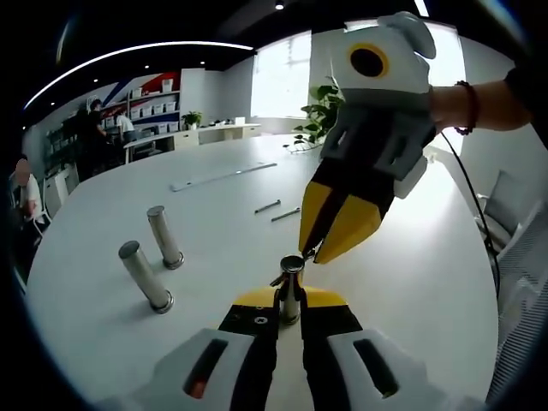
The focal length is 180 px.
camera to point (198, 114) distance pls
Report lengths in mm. 2613
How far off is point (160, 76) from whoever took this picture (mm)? 3038
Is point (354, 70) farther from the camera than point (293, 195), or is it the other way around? point (293, 195)
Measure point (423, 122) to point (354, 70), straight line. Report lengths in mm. 61
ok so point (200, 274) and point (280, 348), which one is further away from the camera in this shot point (200, 274)
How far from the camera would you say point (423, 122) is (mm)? 89
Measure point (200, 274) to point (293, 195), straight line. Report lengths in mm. 217
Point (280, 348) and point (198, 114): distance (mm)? 3432
